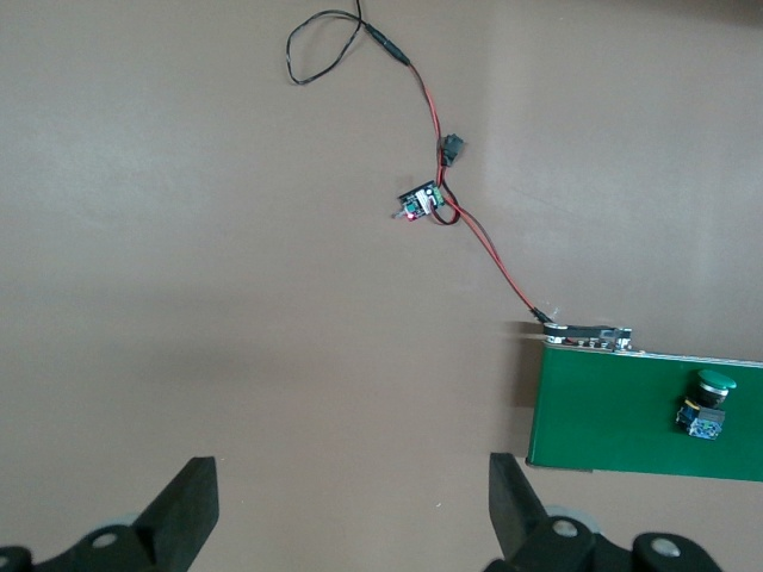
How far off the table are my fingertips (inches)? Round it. about 18 in
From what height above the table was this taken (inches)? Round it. about 24 in
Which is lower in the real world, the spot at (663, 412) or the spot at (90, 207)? the spot at (90, 207)
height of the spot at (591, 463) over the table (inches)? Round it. about 3 in
